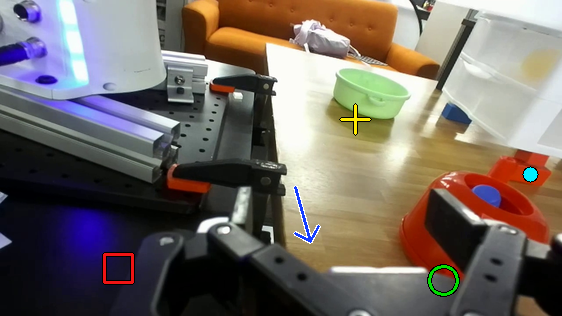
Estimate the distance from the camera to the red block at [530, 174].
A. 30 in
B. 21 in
B
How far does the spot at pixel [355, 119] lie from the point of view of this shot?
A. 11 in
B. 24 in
B
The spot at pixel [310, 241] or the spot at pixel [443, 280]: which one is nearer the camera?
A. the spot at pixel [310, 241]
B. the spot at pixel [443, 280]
B
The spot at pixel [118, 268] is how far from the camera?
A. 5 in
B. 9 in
B
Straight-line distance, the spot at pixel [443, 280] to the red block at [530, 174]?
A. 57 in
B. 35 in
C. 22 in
C
